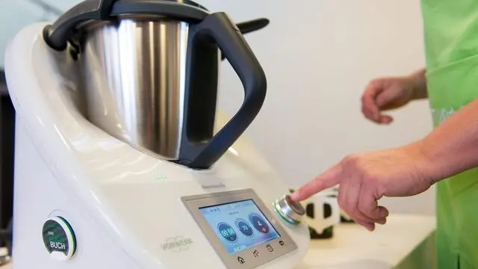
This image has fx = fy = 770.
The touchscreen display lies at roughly 35.1 in from the camera.
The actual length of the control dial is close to 1.6 in.
